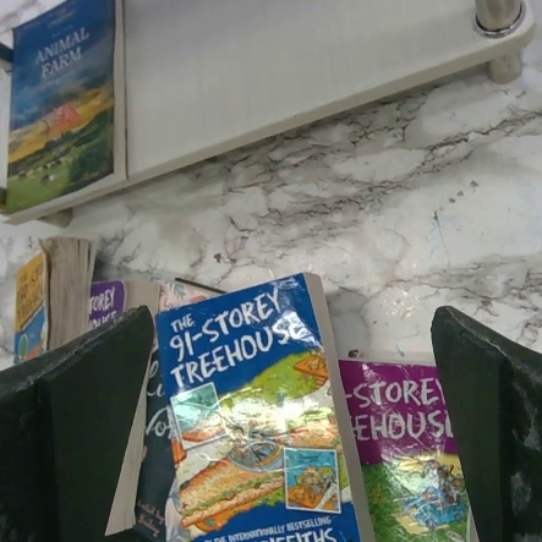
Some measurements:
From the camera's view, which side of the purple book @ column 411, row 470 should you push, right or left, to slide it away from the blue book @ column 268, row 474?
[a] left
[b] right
[a]
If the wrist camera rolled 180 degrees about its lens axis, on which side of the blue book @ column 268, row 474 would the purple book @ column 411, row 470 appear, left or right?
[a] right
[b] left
[b]
